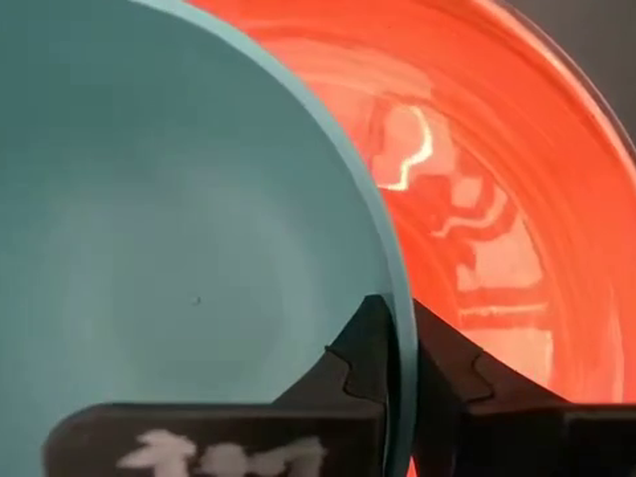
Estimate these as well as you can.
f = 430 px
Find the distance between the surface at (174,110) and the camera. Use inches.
4.6 inches.

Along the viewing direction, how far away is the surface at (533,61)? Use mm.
121 millimetres.

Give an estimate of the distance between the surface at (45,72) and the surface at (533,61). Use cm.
13.2 centimetres.

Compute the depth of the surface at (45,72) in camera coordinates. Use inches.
4.4 inches.

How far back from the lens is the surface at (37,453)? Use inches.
5.2 inches.

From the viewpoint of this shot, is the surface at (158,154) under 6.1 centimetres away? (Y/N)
N.

